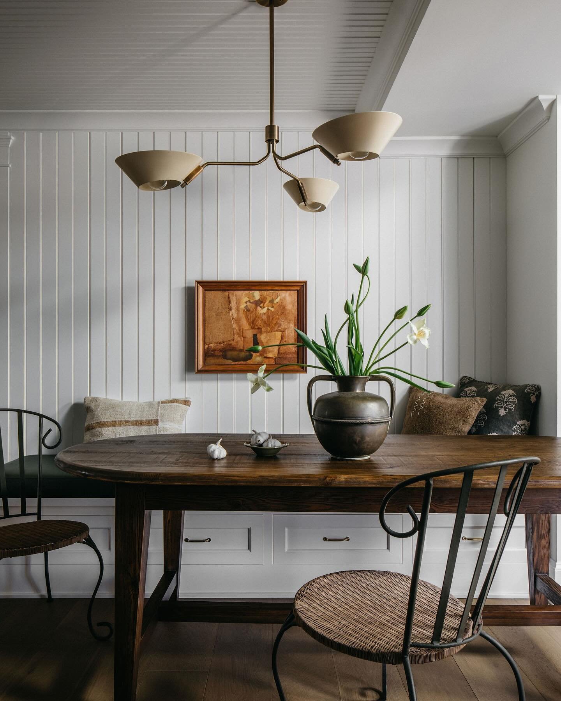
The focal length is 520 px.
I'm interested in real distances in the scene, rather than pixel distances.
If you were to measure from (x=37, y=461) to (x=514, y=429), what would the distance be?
2551 millimetres

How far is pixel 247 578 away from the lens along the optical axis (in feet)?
8.33

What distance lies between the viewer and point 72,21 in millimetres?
2217

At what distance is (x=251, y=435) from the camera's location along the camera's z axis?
83.5 inches

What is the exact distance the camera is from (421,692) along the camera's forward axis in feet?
5.95

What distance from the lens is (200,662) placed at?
1984 mm

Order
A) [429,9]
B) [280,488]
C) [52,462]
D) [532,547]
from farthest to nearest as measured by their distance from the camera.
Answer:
[52,462]
[532,547]
[429,9]
[280,488]

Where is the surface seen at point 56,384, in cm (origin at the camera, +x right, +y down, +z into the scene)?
(-133, 20, 307)

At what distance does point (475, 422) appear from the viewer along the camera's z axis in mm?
2727

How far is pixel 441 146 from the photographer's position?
3107 mm

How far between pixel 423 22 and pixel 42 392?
2.71m

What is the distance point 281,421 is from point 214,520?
77cm

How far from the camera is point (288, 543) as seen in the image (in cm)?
254

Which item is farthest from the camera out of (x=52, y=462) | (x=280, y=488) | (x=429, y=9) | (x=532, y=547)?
(x=52, y=462)

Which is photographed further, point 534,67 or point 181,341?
point 181,341

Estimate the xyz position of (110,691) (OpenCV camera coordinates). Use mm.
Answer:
(-594, 1192, 1808)

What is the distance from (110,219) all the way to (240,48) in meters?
1.24

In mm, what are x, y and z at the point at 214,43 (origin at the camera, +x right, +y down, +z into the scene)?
(-307, -1417, 2385)

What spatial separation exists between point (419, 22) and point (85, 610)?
2.91 m

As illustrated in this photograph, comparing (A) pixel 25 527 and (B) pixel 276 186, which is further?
(B) pixel 276 186

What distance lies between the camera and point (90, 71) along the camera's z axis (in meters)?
2.63

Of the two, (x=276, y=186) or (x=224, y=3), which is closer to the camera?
(x=224, y=3)

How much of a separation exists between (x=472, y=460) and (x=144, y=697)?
1.37 meters
